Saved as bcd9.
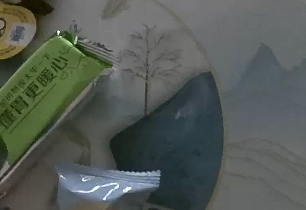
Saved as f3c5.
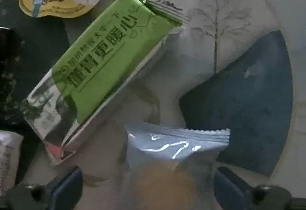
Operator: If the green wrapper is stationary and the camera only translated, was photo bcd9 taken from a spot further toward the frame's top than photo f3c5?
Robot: yes
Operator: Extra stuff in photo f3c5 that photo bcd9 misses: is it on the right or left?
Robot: left
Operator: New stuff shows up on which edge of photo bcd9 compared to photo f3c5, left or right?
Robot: right
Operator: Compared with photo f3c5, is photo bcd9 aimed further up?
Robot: yes
